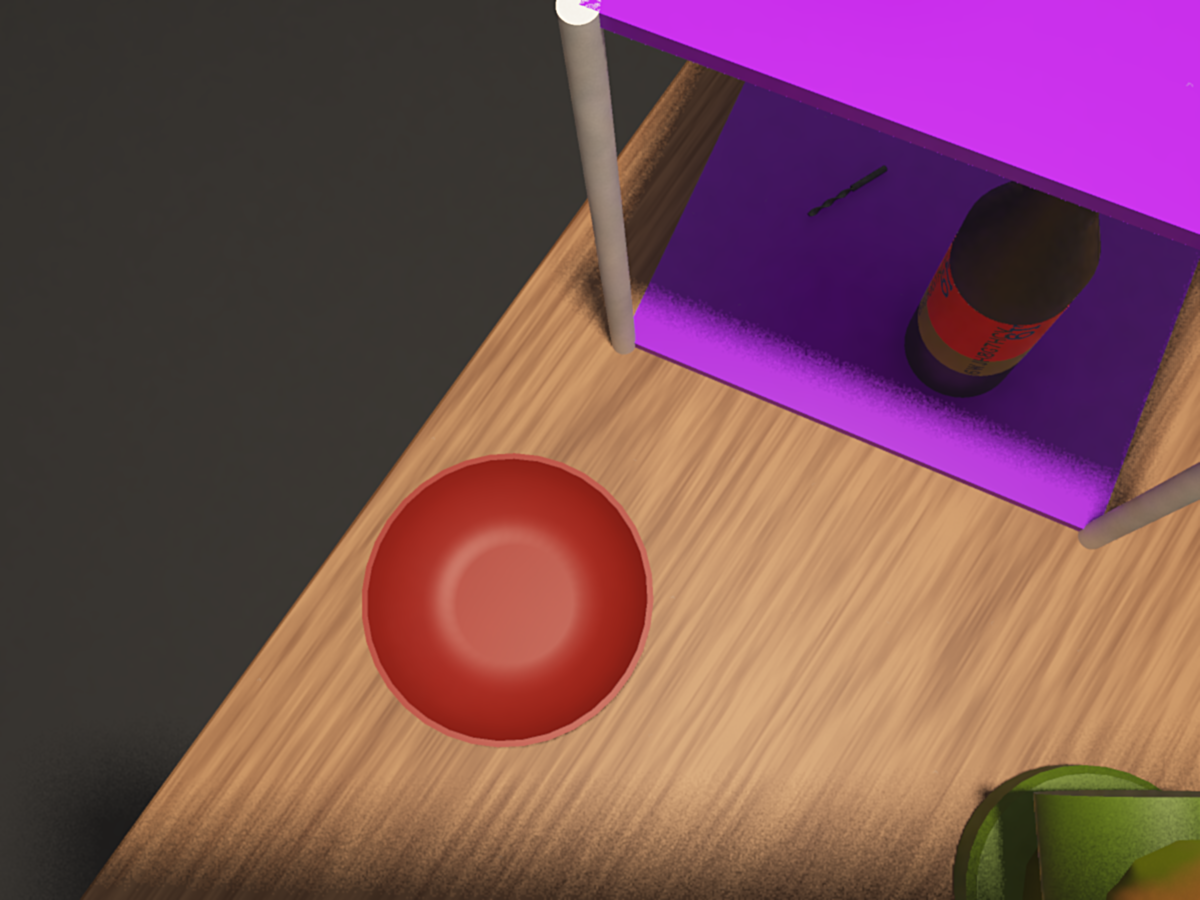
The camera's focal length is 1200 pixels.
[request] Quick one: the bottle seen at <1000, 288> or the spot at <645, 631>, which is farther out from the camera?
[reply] The spot at <645, 631>.
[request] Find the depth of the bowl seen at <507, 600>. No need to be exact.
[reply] 646 millimeters.
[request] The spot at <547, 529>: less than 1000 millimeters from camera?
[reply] Yep.
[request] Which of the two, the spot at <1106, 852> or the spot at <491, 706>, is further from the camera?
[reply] The spot at <491, 706>.
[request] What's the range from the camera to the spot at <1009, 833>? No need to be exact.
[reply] 573 millimeters.
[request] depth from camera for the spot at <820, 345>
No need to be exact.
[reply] 666 millimeters.
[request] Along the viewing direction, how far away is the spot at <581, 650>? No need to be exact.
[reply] 635 millimeters.
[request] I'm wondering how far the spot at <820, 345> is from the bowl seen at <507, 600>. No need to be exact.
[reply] 222 millimeters.
